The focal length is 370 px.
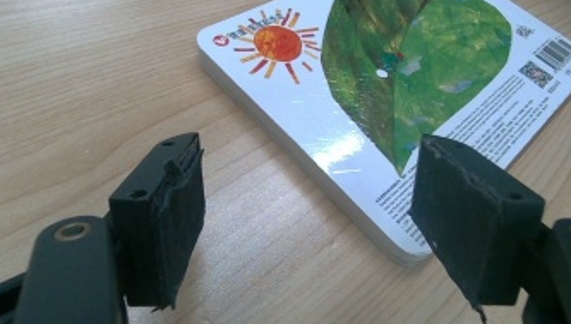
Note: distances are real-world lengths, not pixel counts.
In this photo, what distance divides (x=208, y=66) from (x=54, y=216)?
81mm

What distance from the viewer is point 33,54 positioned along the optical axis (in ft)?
0.484

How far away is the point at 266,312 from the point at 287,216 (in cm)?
3.3

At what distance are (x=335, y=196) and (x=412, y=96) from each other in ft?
0.195

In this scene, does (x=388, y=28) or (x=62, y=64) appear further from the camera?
(x=388, y=28)

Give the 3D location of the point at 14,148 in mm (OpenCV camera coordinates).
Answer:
(-92, -5, 125)

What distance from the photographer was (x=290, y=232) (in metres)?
0.128

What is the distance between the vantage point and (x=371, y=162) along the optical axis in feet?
0.450

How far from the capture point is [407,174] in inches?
5.38

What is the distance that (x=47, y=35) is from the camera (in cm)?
15.4

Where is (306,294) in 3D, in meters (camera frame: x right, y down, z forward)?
(0.007, 0.042, 0.117)

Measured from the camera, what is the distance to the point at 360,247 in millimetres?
130

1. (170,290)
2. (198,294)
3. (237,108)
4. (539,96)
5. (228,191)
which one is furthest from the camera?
(539,96)

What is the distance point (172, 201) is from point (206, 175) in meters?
0.061

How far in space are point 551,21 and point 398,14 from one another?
0.449 feet

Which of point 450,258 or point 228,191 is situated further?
point 228,191

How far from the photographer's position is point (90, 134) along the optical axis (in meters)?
0.133

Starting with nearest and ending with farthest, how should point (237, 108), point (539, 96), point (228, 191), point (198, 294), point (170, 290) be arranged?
point (170, 290) < point (198, 294) < point (228, 191) < point (237, 108) < point (539, 96)

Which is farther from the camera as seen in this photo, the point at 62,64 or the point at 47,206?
the point at 62,64

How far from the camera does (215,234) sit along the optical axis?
0.122m

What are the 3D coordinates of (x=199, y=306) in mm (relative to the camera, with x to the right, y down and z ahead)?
(-25, 43, 109)

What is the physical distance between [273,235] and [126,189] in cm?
6.6

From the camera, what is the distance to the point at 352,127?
14.4 centimetres
